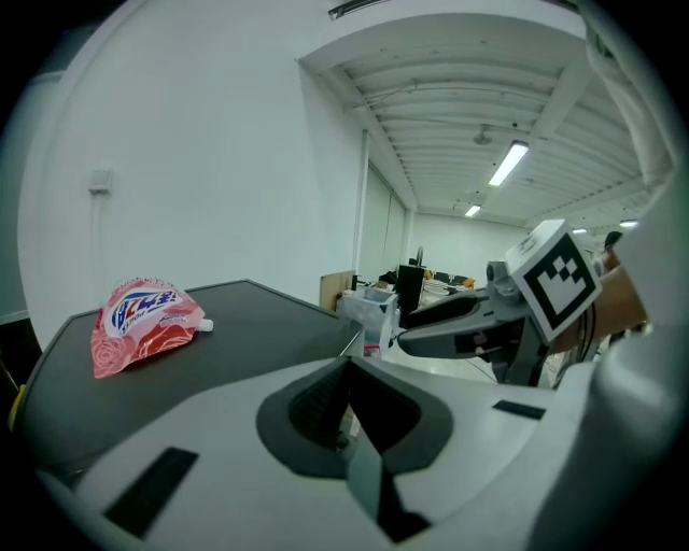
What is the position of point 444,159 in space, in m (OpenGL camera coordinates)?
(1.685, 1.964, -2.097)

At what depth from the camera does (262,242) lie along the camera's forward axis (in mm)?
862

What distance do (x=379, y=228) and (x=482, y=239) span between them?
396.4 cm

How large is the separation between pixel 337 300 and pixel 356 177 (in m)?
1.377

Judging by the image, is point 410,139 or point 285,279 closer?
point 285,279

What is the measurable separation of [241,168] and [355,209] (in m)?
1.292

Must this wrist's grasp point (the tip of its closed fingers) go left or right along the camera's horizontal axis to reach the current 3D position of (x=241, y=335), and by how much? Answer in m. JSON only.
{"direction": "left", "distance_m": 0.182}

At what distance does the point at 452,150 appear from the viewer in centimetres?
178.3

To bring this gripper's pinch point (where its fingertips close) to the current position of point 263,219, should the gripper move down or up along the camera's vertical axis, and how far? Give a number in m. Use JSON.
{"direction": "up", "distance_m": 0.382}

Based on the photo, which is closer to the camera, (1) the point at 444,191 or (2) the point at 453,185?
(2) the point at 453,185

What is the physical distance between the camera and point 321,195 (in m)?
1.209

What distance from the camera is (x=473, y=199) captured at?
3.253m

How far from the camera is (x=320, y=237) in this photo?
4.261 feet

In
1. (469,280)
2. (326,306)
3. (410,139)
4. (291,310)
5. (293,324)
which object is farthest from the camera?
(469,280)

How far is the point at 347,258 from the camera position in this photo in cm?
176.3

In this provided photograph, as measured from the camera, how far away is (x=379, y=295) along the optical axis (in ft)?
6.038

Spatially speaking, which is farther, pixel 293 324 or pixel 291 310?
pixel 291 310

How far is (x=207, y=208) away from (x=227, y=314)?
1.953 ft

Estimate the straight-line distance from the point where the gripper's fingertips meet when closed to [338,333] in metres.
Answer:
0.181

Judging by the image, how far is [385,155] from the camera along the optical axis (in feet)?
6.729

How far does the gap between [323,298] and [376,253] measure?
1852mm

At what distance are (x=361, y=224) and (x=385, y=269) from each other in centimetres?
218.5

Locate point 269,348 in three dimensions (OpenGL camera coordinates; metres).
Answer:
(-0.112, -0.109, -0.223)

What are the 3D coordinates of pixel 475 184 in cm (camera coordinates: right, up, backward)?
(275.0, 193.1, -254.6)

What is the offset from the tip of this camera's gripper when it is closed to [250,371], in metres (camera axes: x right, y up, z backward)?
(-0.125, -0.066, -0.061)

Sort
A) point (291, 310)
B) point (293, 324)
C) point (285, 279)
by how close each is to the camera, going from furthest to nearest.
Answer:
1. point (285, 279)
2. point (291, 310)
3. point (293, 324)

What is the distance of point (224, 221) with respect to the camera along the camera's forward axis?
0.653 m
